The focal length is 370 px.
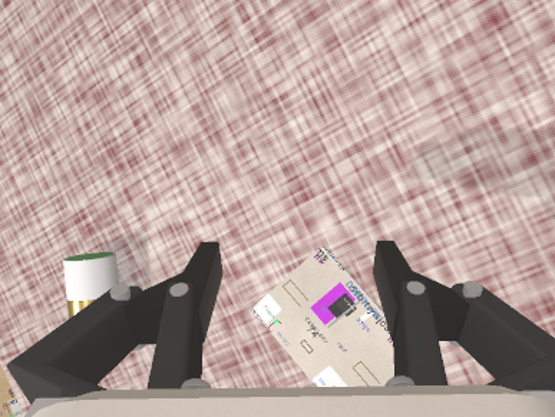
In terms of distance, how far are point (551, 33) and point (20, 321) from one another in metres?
0.34

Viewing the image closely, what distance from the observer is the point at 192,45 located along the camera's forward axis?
20.0 cm

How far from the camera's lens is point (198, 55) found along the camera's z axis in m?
0.20

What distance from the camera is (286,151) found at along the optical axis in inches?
7.36

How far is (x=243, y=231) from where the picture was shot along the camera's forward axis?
19.8cm

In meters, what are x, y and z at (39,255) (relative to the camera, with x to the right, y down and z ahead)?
(-0.151, 0.030, 0.246)

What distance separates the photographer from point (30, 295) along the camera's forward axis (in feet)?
0.82

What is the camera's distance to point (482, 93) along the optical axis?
155 millimetres

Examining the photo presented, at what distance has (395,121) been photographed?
168 mm

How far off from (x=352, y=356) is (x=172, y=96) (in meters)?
0.17

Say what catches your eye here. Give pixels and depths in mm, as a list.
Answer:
- battery (88, 278): 204 mm
- card (329, 326): 185 mm

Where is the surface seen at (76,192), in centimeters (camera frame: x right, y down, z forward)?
(-12.1, -0.9, 23.3)

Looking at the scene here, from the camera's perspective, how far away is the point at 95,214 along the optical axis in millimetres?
229

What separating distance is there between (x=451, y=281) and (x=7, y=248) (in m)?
0.27

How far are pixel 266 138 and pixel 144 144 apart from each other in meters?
0.07
